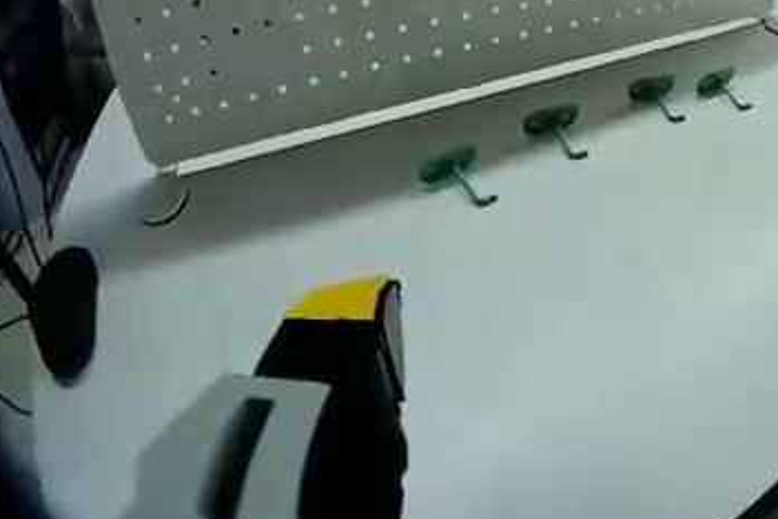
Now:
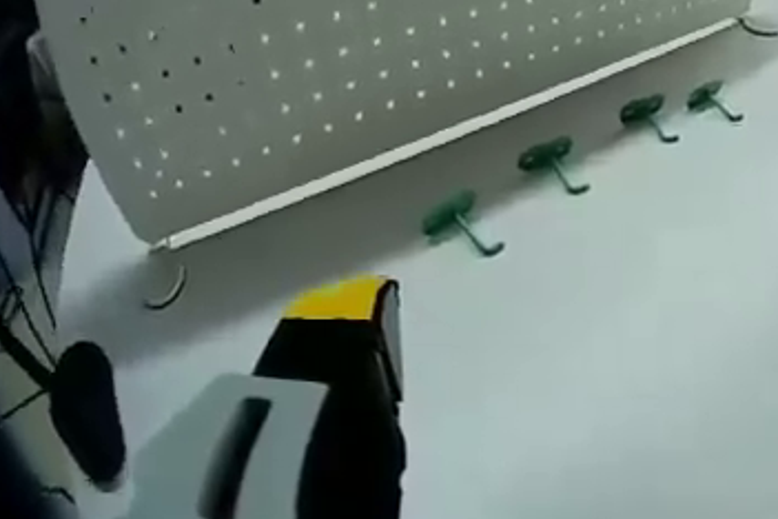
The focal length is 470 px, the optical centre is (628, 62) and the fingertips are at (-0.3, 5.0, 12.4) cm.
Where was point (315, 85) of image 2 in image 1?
[337, 31]
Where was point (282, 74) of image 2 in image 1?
[306, 17]
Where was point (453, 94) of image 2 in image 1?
[468, 56]
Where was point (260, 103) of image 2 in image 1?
[282, 42]
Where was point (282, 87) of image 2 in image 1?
[305, 29]
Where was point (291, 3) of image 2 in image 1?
out of view
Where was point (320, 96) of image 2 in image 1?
[340, 42]
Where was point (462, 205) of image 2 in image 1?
[462, 158]
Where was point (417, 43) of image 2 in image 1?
[438, 2]
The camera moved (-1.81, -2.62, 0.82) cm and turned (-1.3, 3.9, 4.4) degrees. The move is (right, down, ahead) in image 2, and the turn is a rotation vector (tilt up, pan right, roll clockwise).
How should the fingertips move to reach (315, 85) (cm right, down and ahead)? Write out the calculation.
Same point in image 1: (337, 31)
Lens distortion: too large to triangulate
Depth ≈ 26.7 cm
Right of the camera ≈ -21.2 cm
Down from the camera ≈ 1.6 cm
From the fingertips = (right, down, depth) - fingertips = (-21.2, 1.6, 26.7) - (-0.3, 5.0, 12.4) = (-20.9, -3.4, 14.3) cm
If I closed now, would that point be between the fingertips? no
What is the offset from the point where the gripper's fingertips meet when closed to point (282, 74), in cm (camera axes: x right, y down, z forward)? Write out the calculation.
Same point in image 1: (306, 17)
Lens distortion: too large to triangulate
Depth ≈ 24.6 cm
Right of the camera ≈ -22.6 cm
Down from the camera ≈ 0.8 cm
From the fingertips = (right, down, depth) - fingertips = (-22.6, 0.8, 24.6) - (-0.3, 5.0, 12.4) = (-22.3, -4.2, 12.2) cm
If I closed now, would that point be between the fingertips? no
